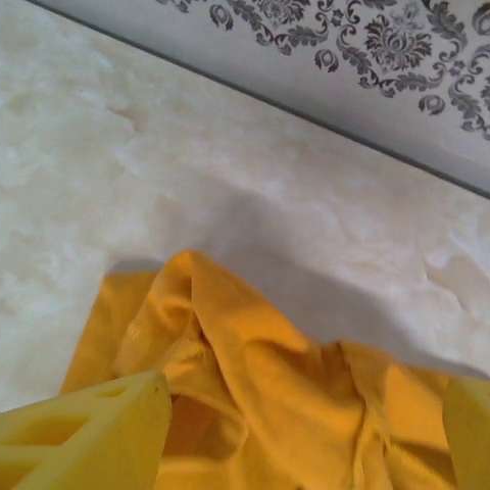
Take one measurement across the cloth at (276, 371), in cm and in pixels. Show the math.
Real size ≈ 18.2 cm
Endpoints: (68, 371), (429, 371)
Size in the image = 429 - 68 = 361 px
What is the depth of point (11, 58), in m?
0.24
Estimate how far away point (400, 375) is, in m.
0.19
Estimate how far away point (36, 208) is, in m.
0.21
